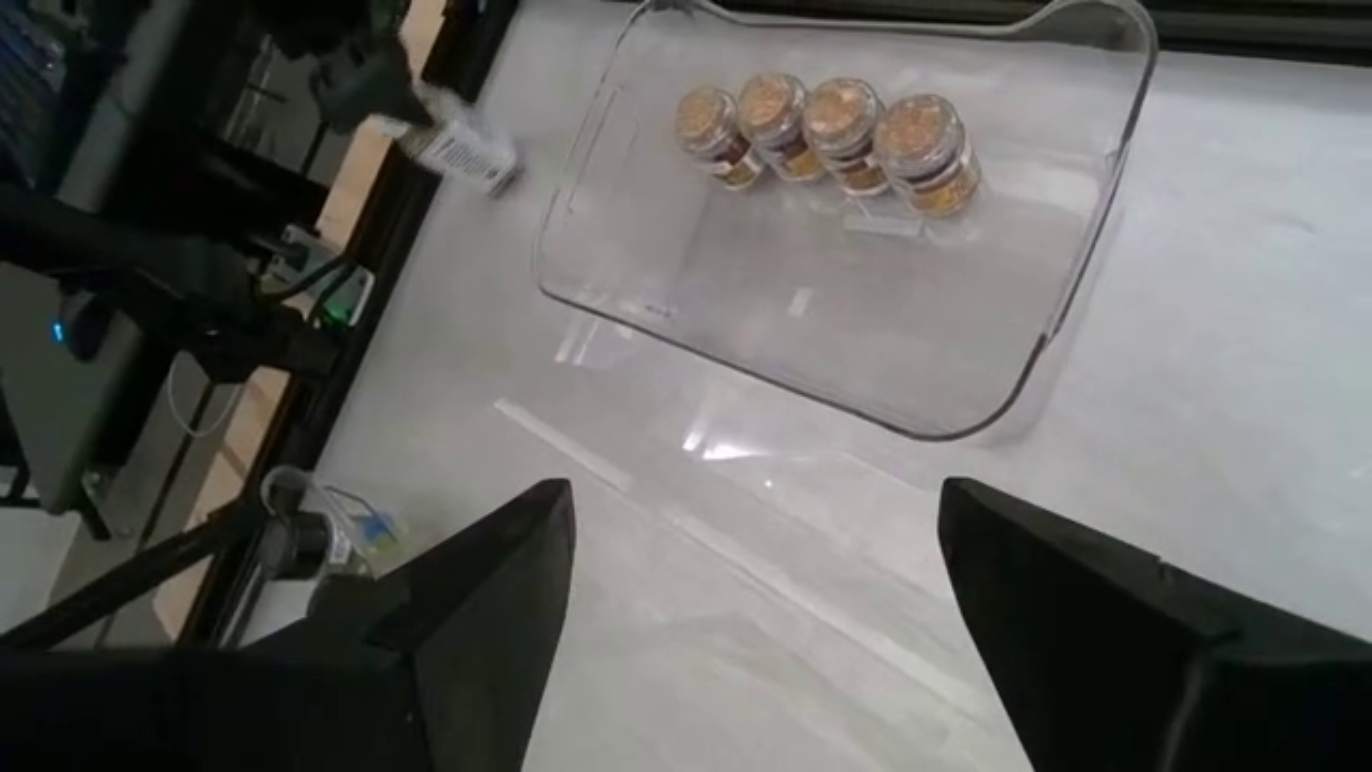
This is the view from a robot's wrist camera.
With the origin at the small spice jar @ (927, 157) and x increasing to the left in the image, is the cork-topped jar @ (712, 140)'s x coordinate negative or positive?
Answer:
positive
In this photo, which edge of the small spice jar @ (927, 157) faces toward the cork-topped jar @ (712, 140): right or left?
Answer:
left
